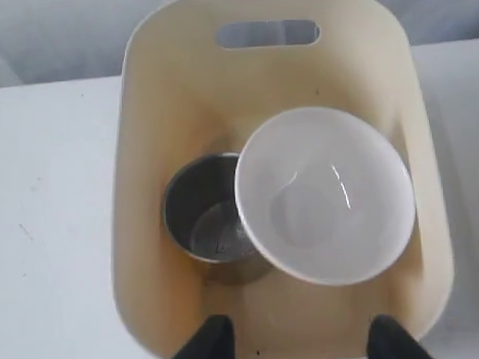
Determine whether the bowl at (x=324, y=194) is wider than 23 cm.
no
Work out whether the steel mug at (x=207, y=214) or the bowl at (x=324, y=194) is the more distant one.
the steel mug
